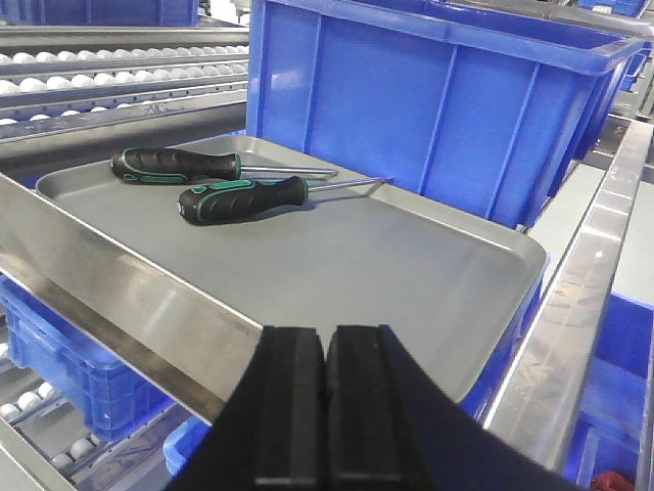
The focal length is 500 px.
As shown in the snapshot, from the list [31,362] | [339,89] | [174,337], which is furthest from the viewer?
[31,362]

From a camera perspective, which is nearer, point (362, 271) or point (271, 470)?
point (271, 470)

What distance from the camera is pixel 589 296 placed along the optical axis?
348 millimetres

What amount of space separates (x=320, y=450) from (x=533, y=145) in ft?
1.27

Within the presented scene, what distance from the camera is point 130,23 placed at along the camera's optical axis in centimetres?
114.3

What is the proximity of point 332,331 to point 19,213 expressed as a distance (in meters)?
0.23

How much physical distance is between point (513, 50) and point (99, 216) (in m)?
0.34

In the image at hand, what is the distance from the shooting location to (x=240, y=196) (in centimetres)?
38.8

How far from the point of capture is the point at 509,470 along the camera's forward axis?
0.07 m

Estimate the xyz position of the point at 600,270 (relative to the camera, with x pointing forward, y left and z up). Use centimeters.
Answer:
(38.3, -20.7, -3.1)

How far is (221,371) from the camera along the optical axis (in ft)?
0.92

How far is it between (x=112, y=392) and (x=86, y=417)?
0.05 meters

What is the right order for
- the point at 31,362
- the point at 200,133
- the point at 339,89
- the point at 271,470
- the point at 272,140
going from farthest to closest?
the point at 31,362
the point at 200,133
the point at 272,140
the point at 339,89
the point at 271,470

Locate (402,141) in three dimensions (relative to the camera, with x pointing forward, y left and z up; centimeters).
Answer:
(47.1, -7.2, 8.2)

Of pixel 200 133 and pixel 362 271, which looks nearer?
pixel 362 271

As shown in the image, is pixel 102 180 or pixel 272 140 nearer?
pixel 102 180

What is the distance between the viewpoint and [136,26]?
3.790 ft

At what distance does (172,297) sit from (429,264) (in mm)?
197

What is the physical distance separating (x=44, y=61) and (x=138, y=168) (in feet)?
1.73

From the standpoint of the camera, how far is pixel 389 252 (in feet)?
1.30

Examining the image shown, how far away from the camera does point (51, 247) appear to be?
0.34m

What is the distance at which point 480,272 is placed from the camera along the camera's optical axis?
1.273ft

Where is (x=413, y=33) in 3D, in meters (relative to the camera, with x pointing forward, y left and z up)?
(0.417, -0.072, 0.161)
